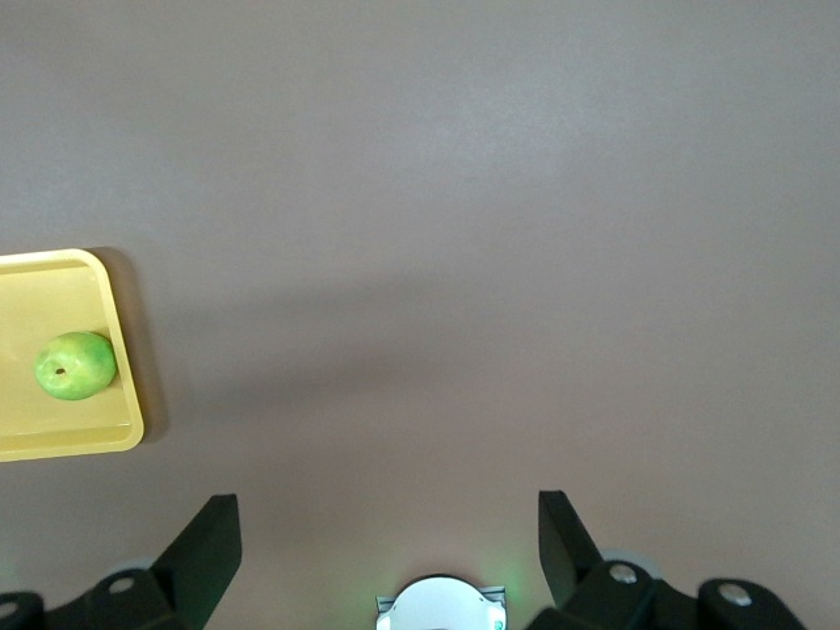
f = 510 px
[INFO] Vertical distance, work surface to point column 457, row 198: 0 inches
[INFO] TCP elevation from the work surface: 19 inches
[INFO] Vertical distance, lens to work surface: 24 inches
